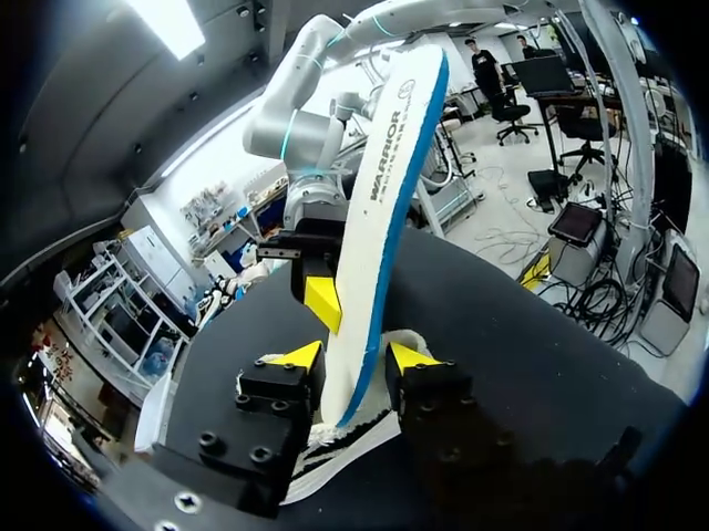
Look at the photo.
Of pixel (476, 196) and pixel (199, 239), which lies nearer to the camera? I'd say pixel (476, 196).
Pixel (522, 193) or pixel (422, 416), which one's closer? Pixel (422, 416) is nearer.
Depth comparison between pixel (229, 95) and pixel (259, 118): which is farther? Pixel (229, 95) is the more distant one.
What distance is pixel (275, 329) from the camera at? Its depth is about 0.39 metres.
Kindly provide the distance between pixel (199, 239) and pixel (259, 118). approx 4.54 metres
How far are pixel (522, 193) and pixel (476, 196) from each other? It's about 0.41 metres.
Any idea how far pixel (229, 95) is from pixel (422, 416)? It's about 4.92 metres.
